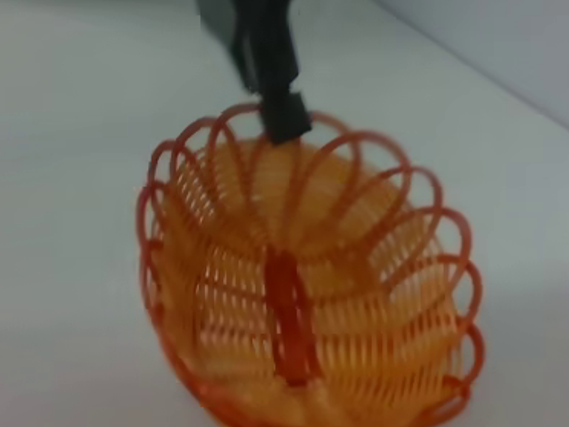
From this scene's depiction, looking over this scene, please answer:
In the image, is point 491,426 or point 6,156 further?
point 6,156

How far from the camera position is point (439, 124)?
0.698 m

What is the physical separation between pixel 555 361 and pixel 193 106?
1.122 feet

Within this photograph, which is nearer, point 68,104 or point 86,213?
point 86,213

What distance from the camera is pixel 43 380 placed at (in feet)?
1.364

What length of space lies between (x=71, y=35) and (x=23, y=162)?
0.245m

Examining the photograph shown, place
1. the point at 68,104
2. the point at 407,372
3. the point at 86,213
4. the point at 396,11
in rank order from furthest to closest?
the point at 396,11 > the point at 68,104 > the point at 86,213 > the point at 407,372

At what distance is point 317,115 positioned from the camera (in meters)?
0.594

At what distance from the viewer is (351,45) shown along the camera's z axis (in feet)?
2.749

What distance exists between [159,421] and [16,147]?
279mm

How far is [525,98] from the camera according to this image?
748mm

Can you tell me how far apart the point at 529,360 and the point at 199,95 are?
35.1 centimetres

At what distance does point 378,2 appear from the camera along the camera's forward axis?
0.952 meters

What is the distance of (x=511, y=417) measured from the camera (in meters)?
0.422

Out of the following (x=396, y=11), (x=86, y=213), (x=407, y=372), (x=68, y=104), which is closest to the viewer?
(x=407, y=372)

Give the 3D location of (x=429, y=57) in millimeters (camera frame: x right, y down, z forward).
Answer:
(128, -139, 824)

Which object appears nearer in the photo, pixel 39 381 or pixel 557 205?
pixel 39 381

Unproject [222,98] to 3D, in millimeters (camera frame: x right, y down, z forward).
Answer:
(-48, -89, 710)

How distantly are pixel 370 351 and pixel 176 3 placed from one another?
0.574 m

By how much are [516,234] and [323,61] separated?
291mm

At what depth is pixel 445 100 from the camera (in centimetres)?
73.8

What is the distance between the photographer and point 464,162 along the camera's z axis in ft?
2.111

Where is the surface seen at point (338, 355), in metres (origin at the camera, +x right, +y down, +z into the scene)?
(0.024, 0.063, 0.415)
